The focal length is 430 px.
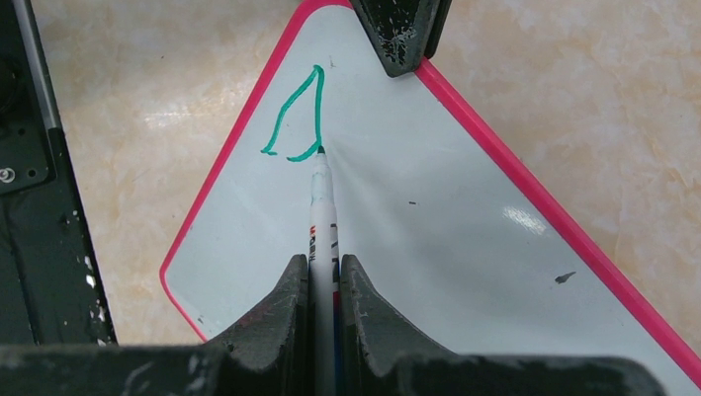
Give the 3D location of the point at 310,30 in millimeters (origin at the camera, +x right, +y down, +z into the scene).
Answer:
(-16, -67, 171)

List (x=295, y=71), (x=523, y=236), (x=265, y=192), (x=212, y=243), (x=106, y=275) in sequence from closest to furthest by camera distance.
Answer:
(x=523, y=236)
(x=295, y=71)
(x=265, y=192)
(x=212, y=243)
(x=106, y=275)

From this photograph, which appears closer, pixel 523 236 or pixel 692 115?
pixel 523 236

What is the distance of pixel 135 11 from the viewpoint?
15.82 inches

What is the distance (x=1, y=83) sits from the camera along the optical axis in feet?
1.179

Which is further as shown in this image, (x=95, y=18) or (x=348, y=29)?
(x=95, y=18)

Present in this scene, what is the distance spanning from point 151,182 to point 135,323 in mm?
128

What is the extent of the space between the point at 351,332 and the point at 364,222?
0.122 metres

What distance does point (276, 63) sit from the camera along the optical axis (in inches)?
7.45

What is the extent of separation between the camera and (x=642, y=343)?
15.0 centimetres

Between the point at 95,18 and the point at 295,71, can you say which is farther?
the point at 95,18

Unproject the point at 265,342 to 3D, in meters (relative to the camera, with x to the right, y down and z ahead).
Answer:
(-0.015, 0.025, 0.072)

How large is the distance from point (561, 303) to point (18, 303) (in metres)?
0.430

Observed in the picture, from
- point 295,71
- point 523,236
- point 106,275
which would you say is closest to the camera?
point 523,236

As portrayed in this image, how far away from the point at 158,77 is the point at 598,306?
1.289 ft

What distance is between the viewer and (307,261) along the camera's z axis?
135 mm

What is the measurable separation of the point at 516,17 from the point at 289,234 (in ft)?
1.066

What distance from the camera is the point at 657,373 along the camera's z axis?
152 mm

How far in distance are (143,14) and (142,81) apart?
0.217 feet

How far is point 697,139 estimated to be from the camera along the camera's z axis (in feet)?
1.324

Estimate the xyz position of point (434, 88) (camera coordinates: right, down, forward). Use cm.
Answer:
(3.0, -3.9, 15.3)

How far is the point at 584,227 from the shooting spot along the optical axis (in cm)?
39.3

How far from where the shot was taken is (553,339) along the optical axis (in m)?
0.171
